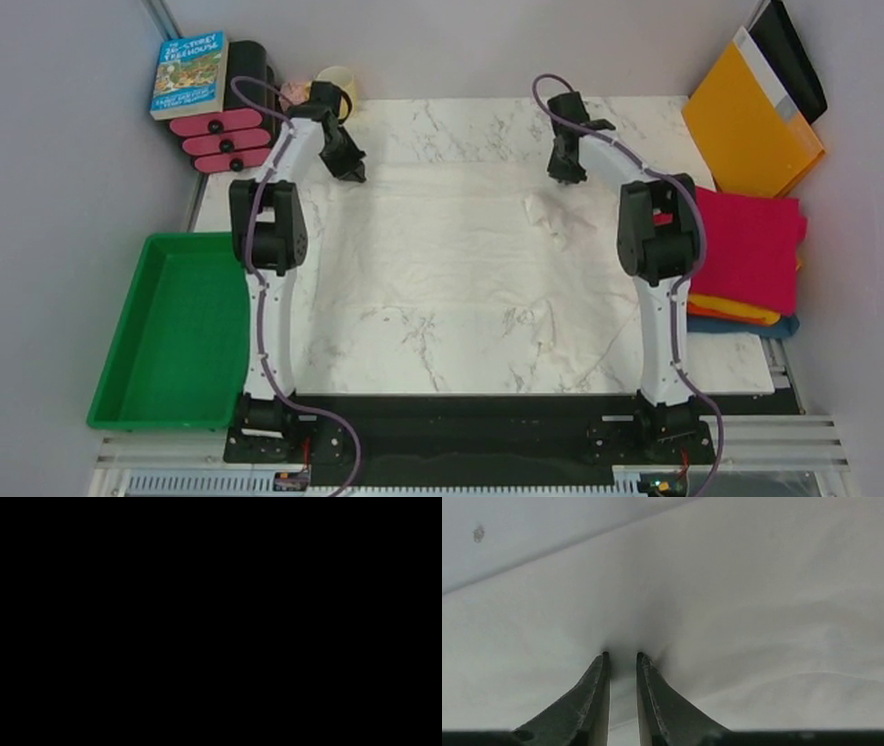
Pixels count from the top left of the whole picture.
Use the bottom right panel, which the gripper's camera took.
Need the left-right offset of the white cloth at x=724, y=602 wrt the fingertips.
Maybe 4.0 cm right.

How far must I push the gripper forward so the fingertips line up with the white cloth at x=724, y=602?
Around 1.5 cm to go.

